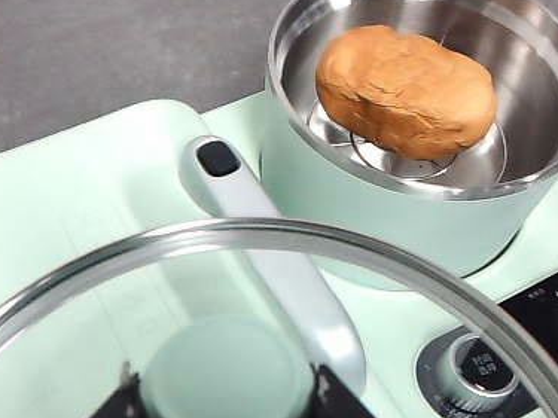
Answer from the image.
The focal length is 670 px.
Could you tell me whether the orange-brown potato would fit into a gap 5.7 inches wide?
yes
how far away is the orange-brown potato from the camera in this shot
In inches, please.
Roughly 13.0 inches.
If I drew a straight line from the small steamer @ (x=441, y=170) to the orange-brown potato @ (x=403, y=91), how long would it be, in inches?
2.3 inches
Where along the depth axis is the small steamer, counting from the camera, in inches?
Its depth is about 14.4 inches.
